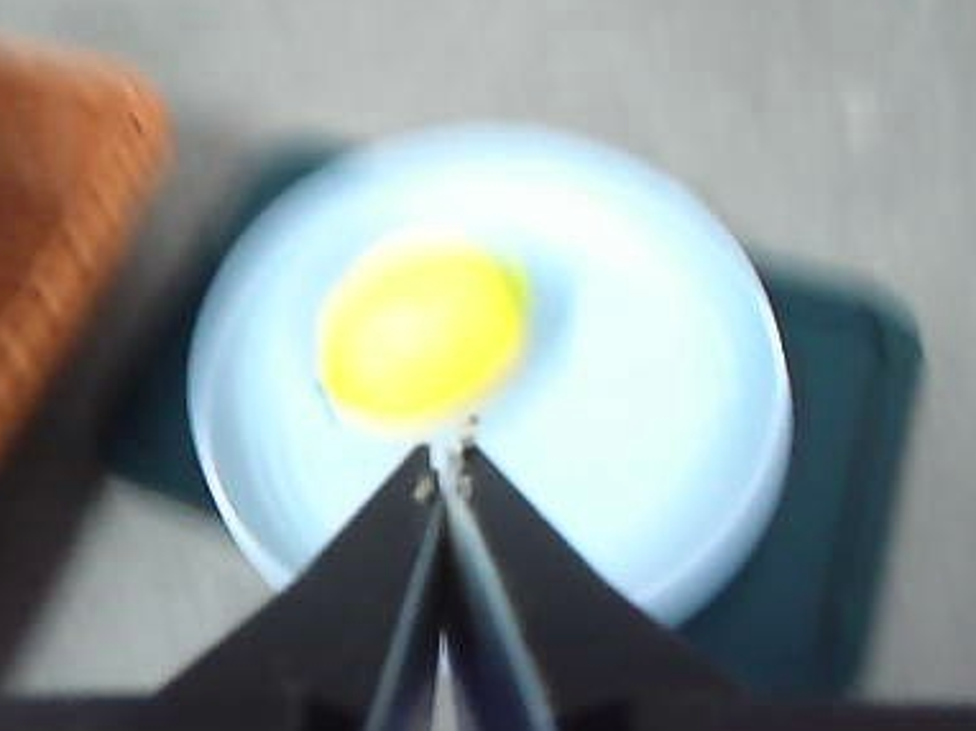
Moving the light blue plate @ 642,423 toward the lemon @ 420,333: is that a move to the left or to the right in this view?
left
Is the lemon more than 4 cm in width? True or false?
True
